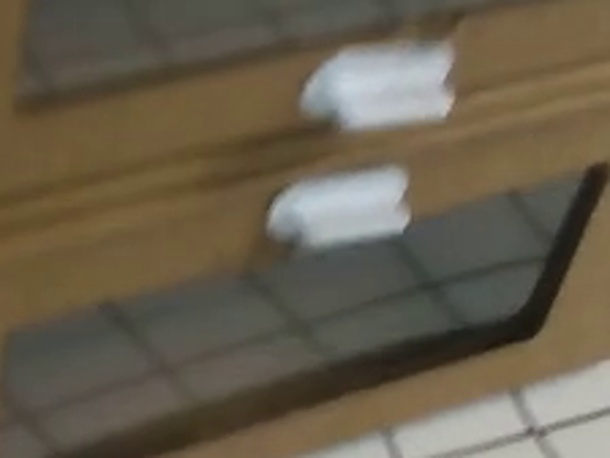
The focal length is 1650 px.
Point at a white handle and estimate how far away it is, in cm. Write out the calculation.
Position in the image: (355, 205)
Edge pixels: (266, 222), (403, 199)
Apparent size = √((403 − 266)² + (222 − 199)²) = 139 px
Real size ≈ 3.5 cm
Depth = focal length × real size ÷ apparent size = 1650 × 3.5 ÷ 139 = 41.5 cm
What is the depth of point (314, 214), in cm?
38.7
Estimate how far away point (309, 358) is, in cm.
46.9
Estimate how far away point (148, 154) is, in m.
0.36
